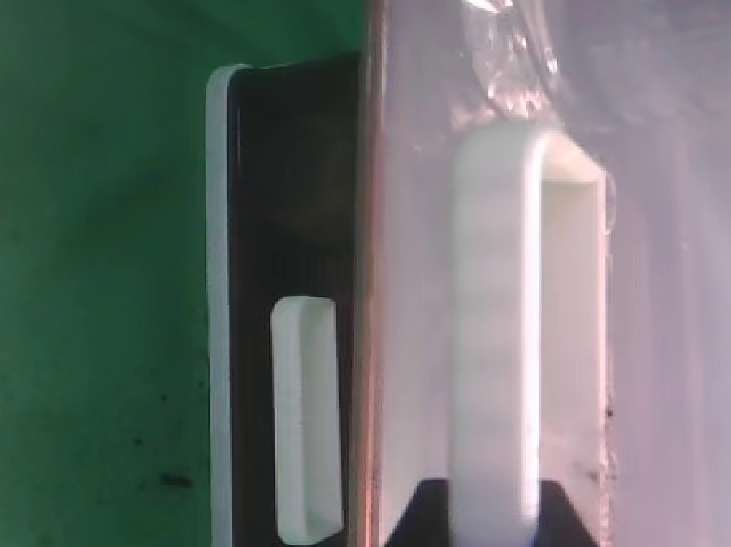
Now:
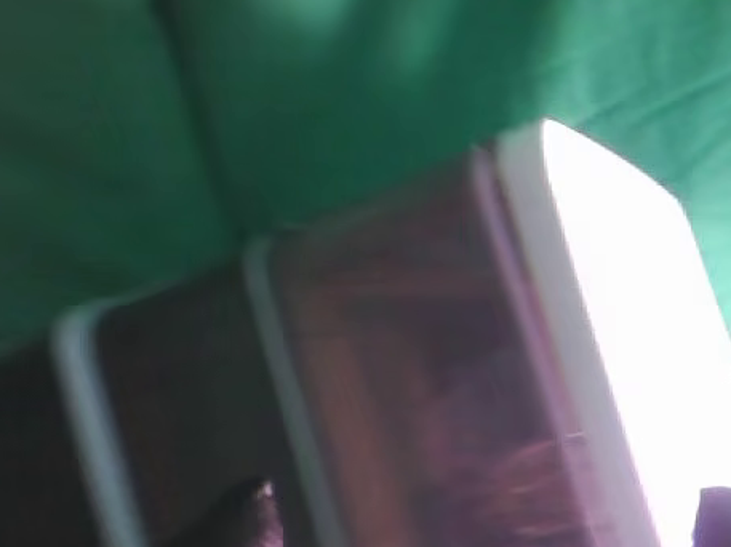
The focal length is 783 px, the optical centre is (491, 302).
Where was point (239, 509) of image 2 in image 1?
on the gripper
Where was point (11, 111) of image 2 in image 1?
out of view
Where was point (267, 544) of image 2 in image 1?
on the gripper
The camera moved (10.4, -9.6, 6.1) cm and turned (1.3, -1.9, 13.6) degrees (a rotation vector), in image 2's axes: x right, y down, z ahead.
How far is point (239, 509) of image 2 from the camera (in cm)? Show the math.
Same point in image 1: it moves with the camera, so can't triangulate
Estimated depth ≈ 10.2 cm
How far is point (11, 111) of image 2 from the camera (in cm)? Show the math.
Same point in image 1: out of view, so can't triangulate
Estimated depth ≈ 41.8 cm
